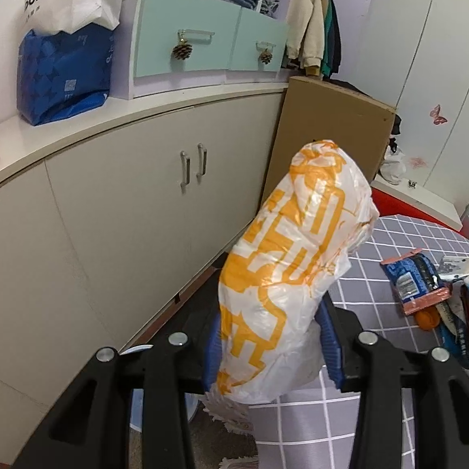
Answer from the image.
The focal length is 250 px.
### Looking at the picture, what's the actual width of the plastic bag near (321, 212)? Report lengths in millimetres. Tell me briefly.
The plastic bag near (321, 212) is approximately 46 millimetres in width.

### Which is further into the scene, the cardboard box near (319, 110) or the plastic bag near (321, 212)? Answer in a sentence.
Comparing how far the cardboard box near (319, 110) and the plastic bag near (321, 212) are from the camera, the farther is the cardboard box.

